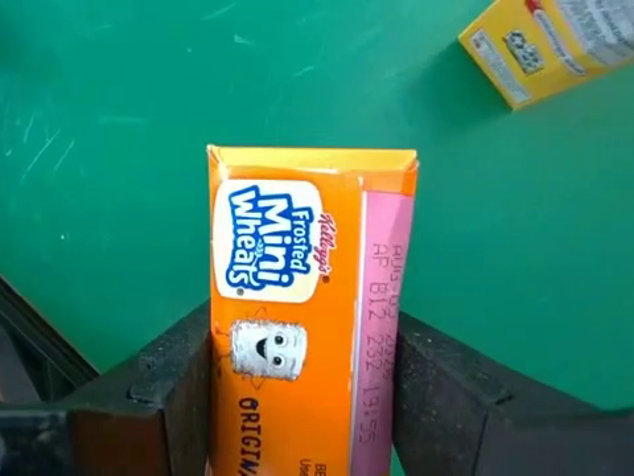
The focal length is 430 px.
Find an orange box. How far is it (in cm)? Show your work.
Position in the image: (308, 324)
Opposite edges: (210, 310), (398, 310)
Size in pixels = 398 - 210 = 188 px
Actual size: about 3.7 cm
Distance = focal length * actual size / size in pixels = 430 * 3.7 / 188 = 8.5 cm
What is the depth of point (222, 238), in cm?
8.3
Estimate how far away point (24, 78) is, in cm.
20.9
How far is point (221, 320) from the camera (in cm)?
8.4
